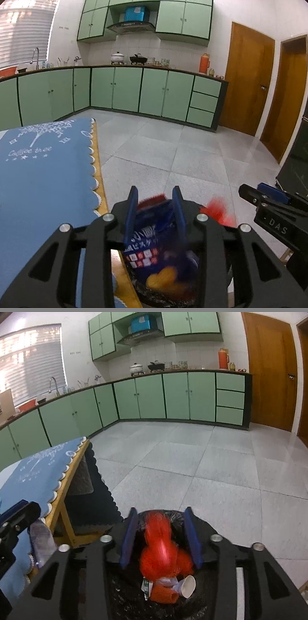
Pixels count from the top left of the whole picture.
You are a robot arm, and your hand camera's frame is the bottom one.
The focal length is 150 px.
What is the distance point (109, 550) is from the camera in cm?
6.5

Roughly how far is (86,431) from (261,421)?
9.180ft

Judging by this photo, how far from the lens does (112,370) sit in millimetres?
2585

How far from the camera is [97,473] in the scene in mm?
577

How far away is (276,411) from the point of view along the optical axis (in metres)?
1.62

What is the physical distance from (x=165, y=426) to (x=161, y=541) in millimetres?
1989

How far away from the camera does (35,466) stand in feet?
1.15

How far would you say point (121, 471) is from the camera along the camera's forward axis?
119.4 centimetres

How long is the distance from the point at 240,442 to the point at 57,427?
2.18 m

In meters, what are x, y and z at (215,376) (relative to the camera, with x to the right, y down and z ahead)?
(0.749, -1.145, 1.458)

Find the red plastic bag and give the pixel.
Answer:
[160, 546]

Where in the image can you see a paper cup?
(188,585)

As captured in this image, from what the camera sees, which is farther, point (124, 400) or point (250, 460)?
point (124, 400)

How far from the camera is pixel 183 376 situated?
165.6 centimetres

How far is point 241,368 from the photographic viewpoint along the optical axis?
157.0cm

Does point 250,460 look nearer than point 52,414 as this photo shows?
Yes

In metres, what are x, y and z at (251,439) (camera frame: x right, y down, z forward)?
(1.139, -0.326, 1.406)

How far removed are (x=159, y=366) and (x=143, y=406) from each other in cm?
71.3

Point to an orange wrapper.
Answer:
[163, 594]

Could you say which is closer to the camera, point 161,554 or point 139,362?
point 161,554
